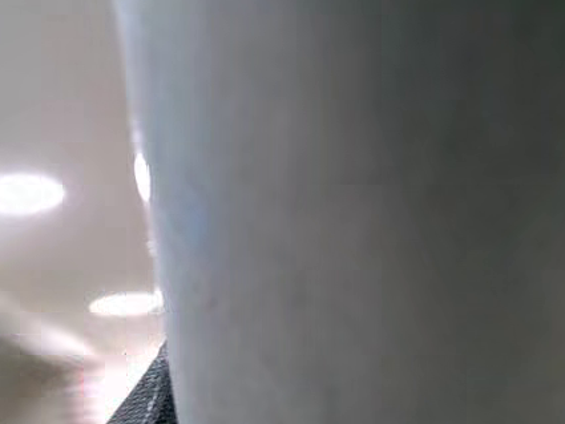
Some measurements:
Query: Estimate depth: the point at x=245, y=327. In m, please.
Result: 0.054
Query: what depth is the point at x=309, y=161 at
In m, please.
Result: 0.046
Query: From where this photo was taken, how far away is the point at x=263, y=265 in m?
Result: 0.051
